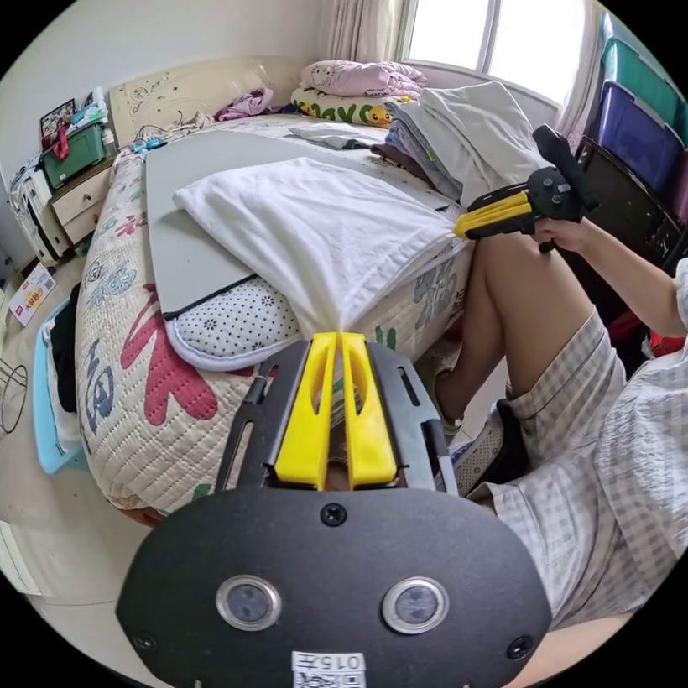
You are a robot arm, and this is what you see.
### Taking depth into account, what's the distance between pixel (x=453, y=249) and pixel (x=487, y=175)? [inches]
9.8 in

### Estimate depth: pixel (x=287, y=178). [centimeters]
34.4 cm

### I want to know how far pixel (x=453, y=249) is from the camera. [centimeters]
36.9 cm

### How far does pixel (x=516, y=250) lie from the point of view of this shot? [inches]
13.7 in

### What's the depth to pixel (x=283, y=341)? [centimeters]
22.0 cm

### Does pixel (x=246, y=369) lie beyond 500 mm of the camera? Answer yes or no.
No

